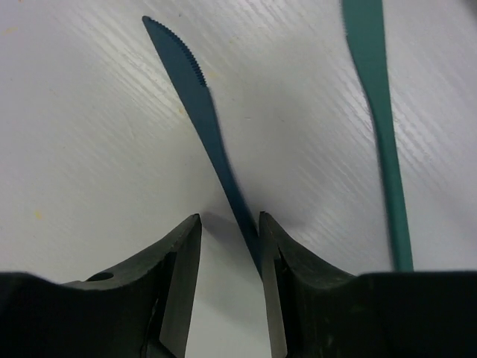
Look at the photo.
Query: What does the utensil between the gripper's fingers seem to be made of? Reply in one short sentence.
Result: It seems to be made of plastic.
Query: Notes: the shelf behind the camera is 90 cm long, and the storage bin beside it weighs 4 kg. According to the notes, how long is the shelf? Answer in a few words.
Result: 90 cm long
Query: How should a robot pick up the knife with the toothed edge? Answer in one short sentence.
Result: Grip it gently by the handle, keeping clear of the serrated edge.
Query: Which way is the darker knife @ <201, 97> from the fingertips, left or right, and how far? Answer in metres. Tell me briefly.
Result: For the darker knife @ <201, 97>: 0.012 m to the left.
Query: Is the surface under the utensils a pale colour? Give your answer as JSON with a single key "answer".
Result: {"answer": "yes"}
